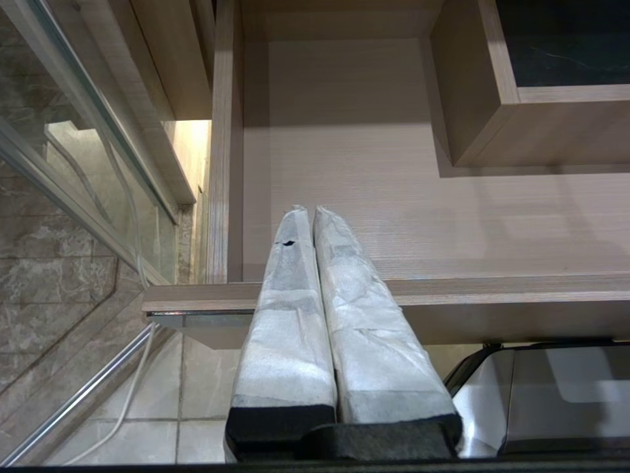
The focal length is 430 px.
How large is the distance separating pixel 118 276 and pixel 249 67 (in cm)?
37.2

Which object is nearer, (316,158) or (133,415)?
(316,158)

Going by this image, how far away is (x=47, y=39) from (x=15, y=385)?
489 mm

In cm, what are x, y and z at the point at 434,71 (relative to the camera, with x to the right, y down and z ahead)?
(14.3, -20.0, 53.9)

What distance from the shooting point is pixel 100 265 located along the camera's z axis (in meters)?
0.641

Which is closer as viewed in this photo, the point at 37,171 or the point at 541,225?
the point at 37,171

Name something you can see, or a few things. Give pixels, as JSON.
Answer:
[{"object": "drawer", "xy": [510, 290]}]

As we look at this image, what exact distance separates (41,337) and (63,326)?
3.3 cm

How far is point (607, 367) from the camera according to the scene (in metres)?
0.463

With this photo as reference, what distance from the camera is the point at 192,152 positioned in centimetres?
64.0

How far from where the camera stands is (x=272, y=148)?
492 mm

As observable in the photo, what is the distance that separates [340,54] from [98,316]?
498mm

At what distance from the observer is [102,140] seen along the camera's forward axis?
15.64 inches

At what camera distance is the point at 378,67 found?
53.9 centimetres

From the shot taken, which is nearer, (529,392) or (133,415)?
(529,392)

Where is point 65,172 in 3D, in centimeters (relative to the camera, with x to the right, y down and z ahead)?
(-19.9, -5.1, 32.2)

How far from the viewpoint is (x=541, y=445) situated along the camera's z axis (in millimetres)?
434

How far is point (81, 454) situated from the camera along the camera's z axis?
1.811 feet
